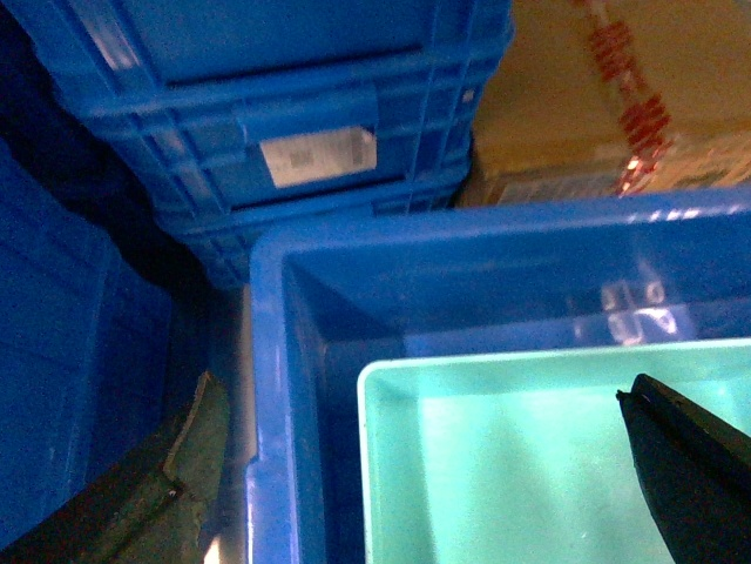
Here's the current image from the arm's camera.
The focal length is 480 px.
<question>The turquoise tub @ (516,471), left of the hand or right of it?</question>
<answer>right</answer>
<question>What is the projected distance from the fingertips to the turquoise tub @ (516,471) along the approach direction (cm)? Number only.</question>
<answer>17.0</answer>
